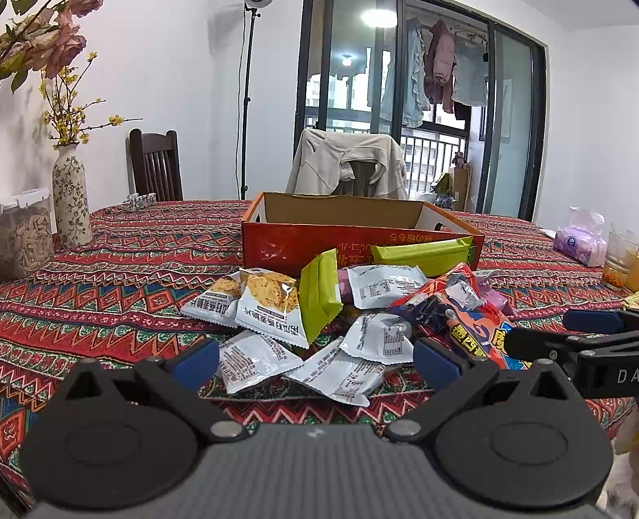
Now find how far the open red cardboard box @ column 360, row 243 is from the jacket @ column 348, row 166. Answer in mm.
Around 1067 mm

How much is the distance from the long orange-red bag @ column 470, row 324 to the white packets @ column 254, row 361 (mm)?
Around 169 mm

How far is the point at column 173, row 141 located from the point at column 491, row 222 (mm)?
Around 1248 mm

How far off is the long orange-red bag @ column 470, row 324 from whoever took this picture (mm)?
Around 222 mm

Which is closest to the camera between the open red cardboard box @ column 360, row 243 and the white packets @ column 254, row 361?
The white packets

